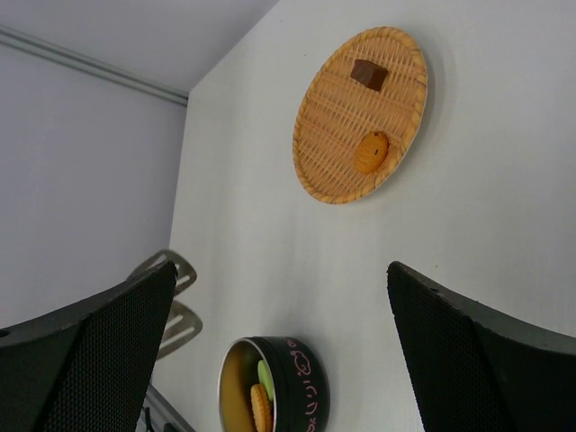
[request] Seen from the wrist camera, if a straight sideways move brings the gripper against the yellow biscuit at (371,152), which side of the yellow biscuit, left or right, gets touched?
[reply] left
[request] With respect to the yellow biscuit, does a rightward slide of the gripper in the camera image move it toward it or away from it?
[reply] toward it
